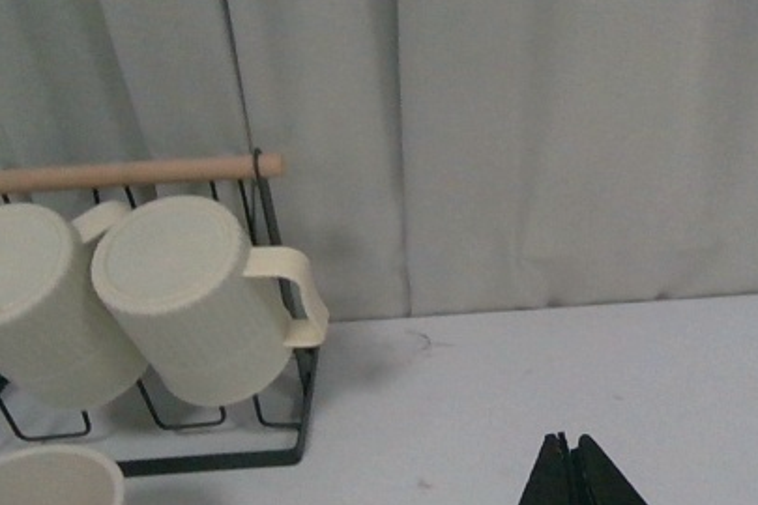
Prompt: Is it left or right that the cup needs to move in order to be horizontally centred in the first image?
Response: right

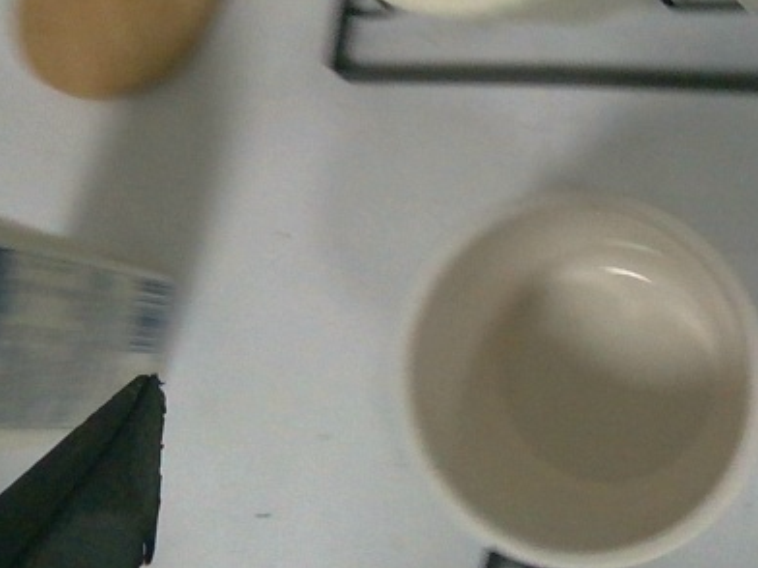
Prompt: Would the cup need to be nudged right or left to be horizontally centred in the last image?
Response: left

